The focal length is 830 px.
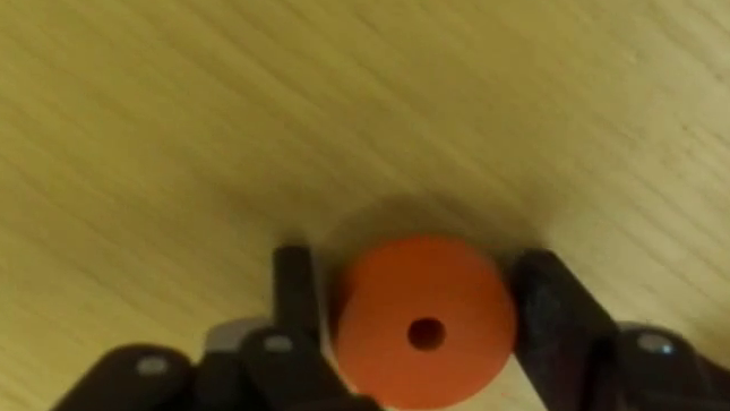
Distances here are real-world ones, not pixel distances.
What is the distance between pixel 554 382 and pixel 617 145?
1.84 inches

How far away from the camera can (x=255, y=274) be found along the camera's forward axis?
0.165m

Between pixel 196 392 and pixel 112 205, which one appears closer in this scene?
pixel 196 392

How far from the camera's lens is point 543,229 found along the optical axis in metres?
0.169

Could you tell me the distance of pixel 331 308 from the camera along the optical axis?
6.54 inches

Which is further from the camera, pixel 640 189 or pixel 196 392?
pixel 640 189

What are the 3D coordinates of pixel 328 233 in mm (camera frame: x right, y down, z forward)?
(-7, 6, 163)

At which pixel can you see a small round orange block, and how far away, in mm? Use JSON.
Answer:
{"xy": [385, 319], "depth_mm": 159}

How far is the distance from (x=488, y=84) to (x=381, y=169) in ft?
0.082

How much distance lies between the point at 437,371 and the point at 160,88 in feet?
0.248

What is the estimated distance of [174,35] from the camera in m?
0.146

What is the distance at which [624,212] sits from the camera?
17.0 cm

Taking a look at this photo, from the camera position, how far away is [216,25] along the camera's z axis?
0.478ft

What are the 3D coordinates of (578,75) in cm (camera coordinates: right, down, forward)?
(3.9, -2.4, 15.8)

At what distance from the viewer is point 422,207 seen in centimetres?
16.4

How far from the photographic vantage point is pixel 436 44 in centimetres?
15.2

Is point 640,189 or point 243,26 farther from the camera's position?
point 640,189
